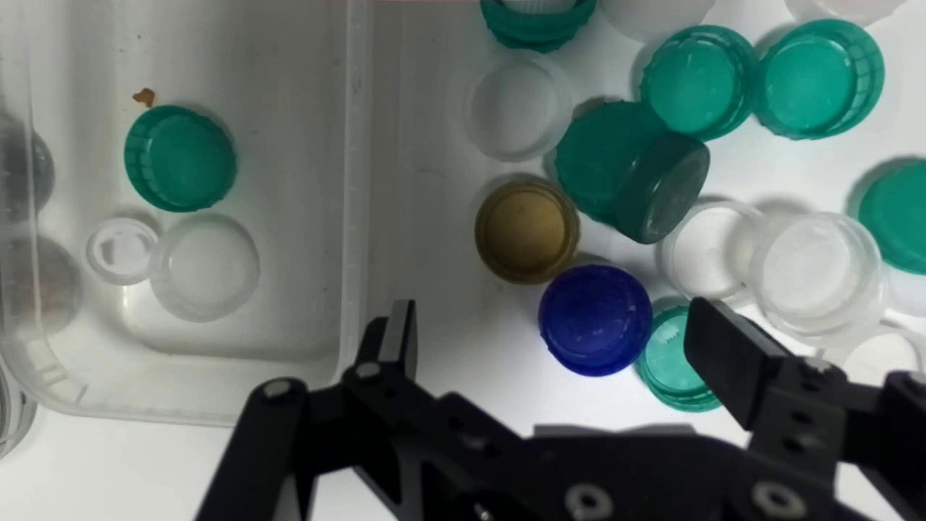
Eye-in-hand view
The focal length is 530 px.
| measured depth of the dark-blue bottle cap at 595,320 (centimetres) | 20.2 |
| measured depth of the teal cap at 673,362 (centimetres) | 21.0 |
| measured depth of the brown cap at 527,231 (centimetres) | 20.7 |
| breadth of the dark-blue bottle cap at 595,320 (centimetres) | 4.3 |
